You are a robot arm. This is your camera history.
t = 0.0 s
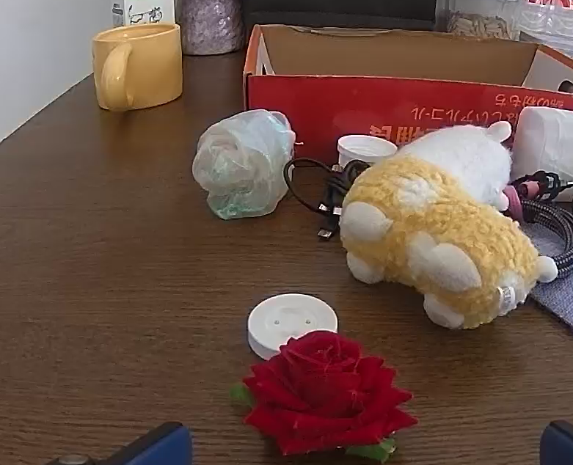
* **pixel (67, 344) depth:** 25 centimetres.
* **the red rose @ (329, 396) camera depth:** 18 centimetres.
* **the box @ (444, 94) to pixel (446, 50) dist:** 24 centimetres.
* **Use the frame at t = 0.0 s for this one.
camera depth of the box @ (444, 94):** 38 centimetres.
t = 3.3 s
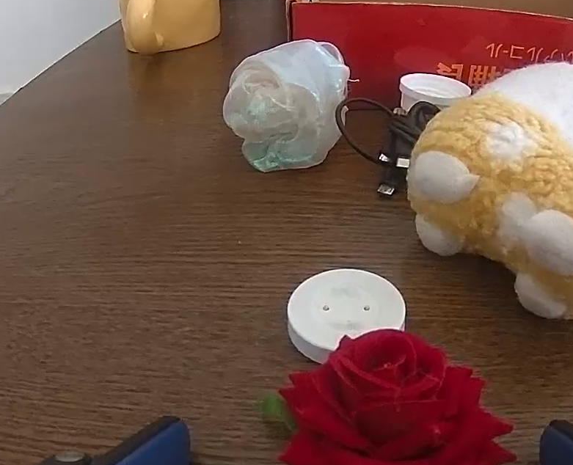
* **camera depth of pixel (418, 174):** 19 centimetres.
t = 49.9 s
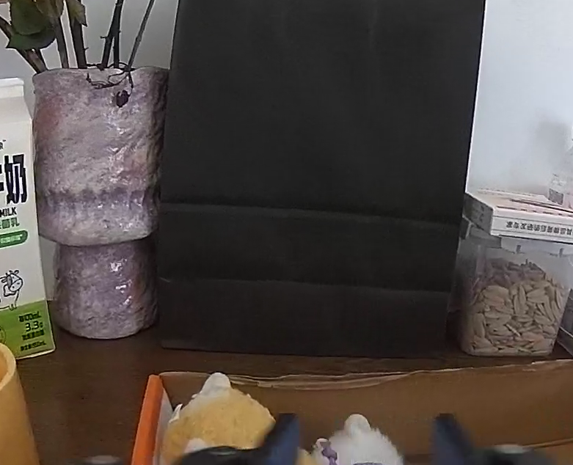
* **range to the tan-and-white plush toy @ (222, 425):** 22 centimetres.
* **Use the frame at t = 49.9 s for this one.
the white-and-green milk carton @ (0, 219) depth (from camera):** 40 centimetres.
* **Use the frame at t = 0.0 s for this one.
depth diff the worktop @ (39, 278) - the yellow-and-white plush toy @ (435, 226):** 6 centimetres.
